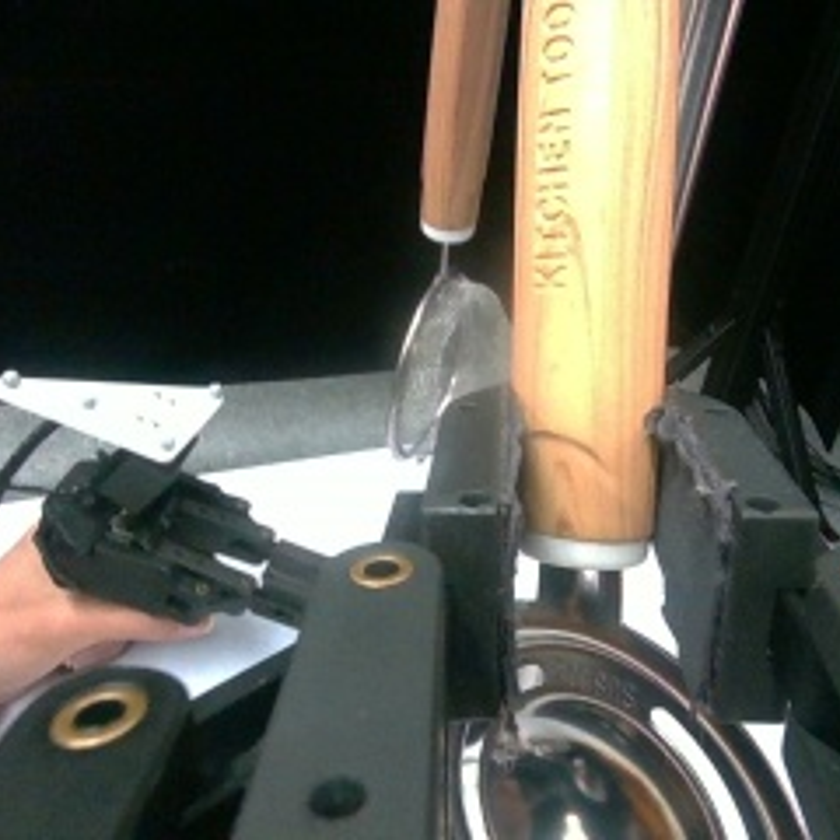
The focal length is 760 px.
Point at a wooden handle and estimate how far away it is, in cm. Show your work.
Pixel: (596, 131)
Endpoints: (516, 279), (667, 285)
Size in pixels = √((667 - 516)² + (285 - 279)²) = 151 px
Actual size ≈ 2.1 cm
Distance from the camera = focal length × actual size / size in pixels = 760 × 2.1 / 151 = 10.6 cm
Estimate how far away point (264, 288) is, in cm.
129.0
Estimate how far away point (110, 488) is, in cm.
33.4
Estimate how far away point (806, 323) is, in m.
1.472
